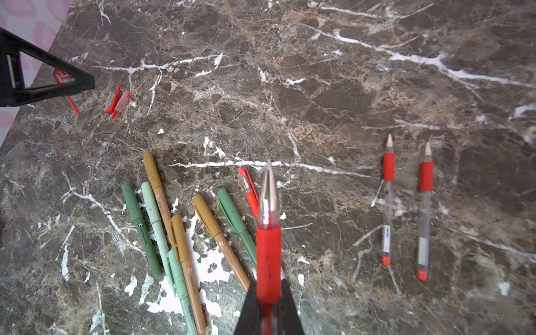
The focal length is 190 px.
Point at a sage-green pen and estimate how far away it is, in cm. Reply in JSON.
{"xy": [133, 206], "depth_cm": 27.3}
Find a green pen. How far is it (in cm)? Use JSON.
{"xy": [181, 289], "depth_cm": 23.4}
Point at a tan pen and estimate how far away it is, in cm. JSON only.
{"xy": [200, 205], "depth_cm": 24.9}
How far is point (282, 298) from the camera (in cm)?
7.3
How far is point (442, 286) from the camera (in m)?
0.19
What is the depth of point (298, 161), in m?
0.24
